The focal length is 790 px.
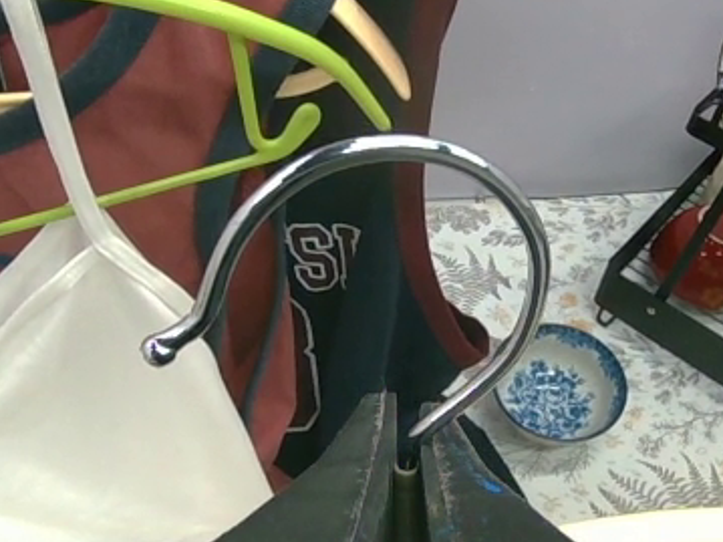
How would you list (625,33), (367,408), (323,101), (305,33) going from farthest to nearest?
(625,33), (323,101), (305,33), (367,408)

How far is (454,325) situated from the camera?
468 millimetres

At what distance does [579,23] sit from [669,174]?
24.4cm

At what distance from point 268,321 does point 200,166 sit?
0.132 m

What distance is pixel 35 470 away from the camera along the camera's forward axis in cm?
39.3

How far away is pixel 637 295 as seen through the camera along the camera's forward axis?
2.369 feet

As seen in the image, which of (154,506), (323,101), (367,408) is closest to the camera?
(367,408)

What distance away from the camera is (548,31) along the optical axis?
2.455 ft

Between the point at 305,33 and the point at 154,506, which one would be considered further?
the point at 154,506

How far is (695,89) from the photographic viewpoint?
810 millimetres

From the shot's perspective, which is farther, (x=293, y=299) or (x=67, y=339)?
(x=293, y=299)

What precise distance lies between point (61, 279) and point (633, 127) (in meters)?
0.687

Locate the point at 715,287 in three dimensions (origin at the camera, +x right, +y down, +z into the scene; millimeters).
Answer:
(342, 15, 740)

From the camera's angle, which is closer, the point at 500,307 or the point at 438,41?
the point at 438,41

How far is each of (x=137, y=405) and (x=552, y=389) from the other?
1.441 ft

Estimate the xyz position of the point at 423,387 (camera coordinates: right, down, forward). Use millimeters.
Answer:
(42, 77, 517)

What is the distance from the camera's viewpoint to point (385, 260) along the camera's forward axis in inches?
17.06

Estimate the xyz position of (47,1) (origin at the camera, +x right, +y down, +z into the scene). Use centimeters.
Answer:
(-12.0, -10.3, 31.8)

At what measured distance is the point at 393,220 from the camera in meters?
0.417

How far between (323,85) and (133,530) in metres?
0.279

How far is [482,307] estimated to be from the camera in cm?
78.3

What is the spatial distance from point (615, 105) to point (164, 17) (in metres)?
0.617

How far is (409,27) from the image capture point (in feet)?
1.116
